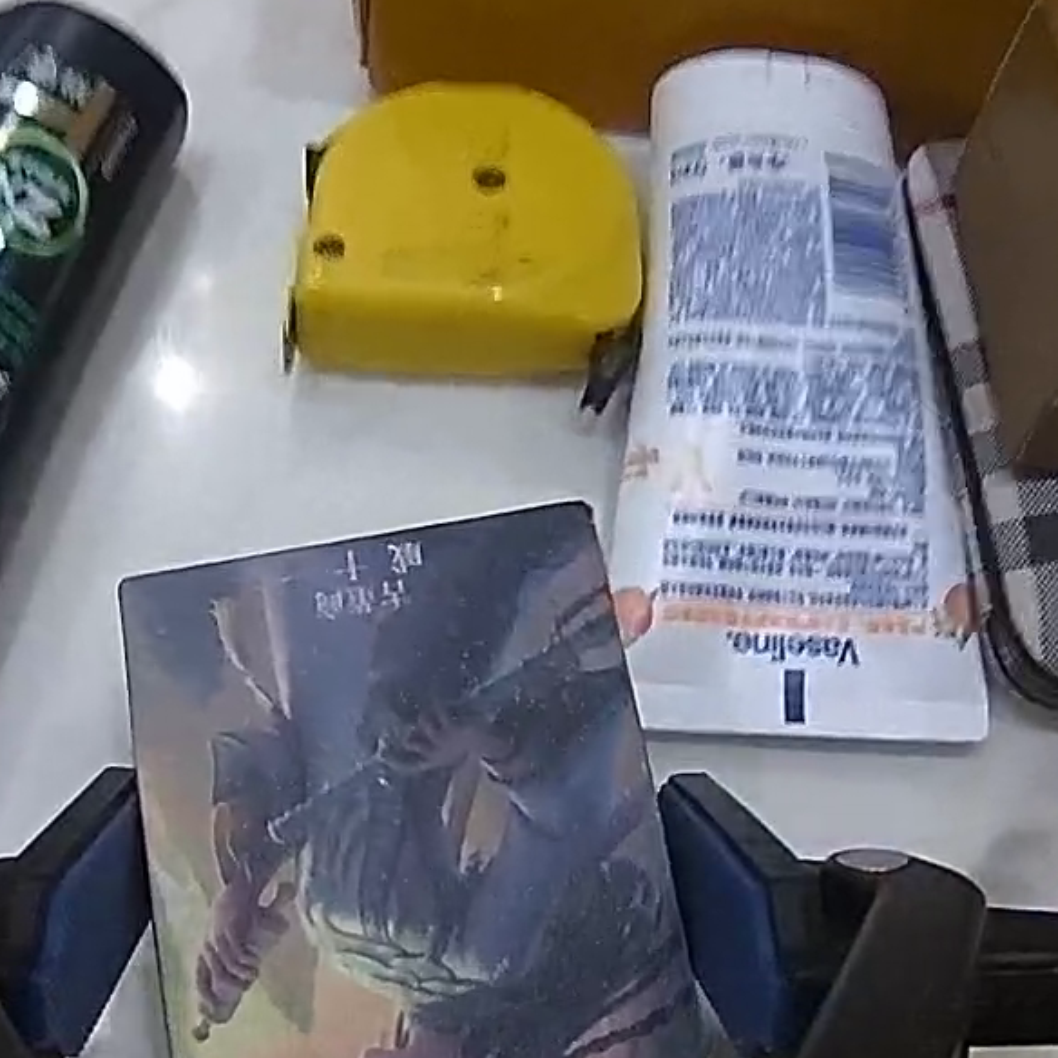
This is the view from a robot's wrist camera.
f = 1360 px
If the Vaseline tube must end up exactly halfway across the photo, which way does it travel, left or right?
Left

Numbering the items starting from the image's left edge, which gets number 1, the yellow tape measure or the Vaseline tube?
The yellow tape measure

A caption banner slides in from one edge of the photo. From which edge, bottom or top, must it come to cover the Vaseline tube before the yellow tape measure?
Bottom

